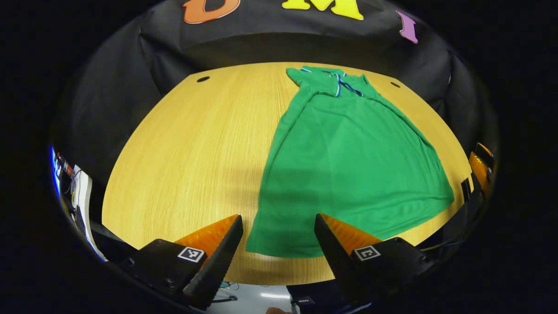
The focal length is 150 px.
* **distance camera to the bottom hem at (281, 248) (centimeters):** 13
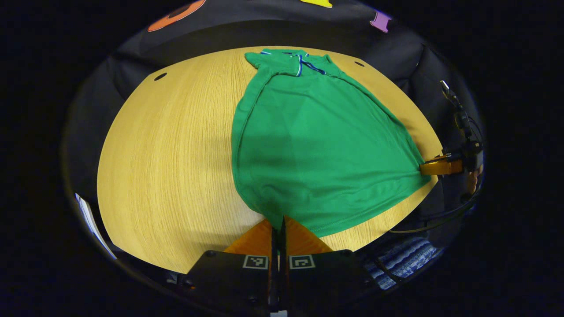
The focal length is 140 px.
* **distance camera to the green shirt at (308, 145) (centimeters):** 20
